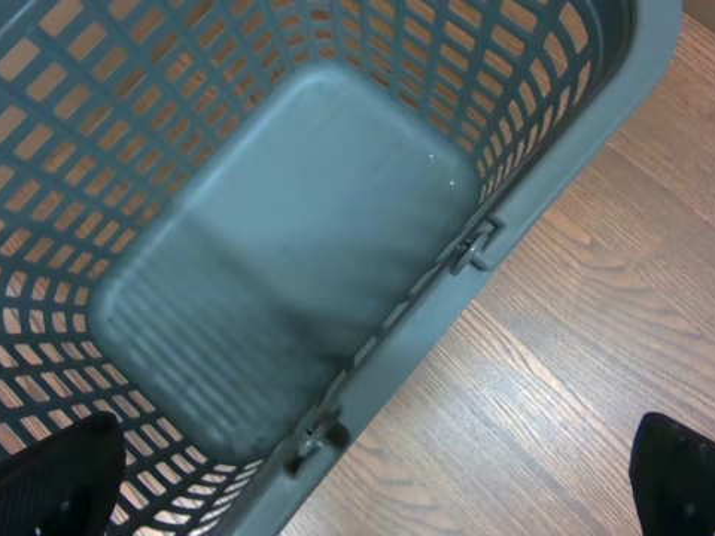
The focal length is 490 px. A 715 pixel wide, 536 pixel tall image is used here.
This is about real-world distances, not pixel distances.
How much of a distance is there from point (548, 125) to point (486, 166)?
158 millimetres

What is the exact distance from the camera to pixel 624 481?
16.65 inches

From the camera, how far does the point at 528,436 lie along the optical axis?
437mm

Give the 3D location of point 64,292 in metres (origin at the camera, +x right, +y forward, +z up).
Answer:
(-0.262, 0.437, -0.022)

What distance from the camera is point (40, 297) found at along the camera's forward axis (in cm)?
41.7

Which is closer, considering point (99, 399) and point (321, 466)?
point (321, 466)

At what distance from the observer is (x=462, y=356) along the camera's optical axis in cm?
45.5

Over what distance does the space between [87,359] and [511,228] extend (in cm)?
39.0

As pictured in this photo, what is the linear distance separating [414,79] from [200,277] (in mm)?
271

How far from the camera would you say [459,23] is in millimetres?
325

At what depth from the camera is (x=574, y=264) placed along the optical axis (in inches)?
18.16

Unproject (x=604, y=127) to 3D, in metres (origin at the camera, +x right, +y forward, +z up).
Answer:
(0.102, 0.196, 0.058)

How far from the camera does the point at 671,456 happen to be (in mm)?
80

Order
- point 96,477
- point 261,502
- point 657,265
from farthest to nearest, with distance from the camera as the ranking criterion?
point 657,265 > point 261,502 > point 96,477

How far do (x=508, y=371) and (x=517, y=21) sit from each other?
0.296 meters

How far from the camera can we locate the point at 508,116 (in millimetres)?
357

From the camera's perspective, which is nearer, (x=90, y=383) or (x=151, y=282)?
(x=90, y=383)

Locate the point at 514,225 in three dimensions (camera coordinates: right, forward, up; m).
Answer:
(0.063, 0.193, 0.017)

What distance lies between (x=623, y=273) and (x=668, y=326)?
0.207 feet

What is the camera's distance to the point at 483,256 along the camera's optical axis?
19.1 centimetres

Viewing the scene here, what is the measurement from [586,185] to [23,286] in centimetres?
51.2

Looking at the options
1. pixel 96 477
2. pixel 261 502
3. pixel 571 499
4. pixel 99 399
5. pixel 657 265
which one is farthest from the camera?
pixel 657 265

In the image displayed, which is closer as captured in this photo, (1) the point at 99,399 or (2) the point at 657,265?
(1) the point at 99,399
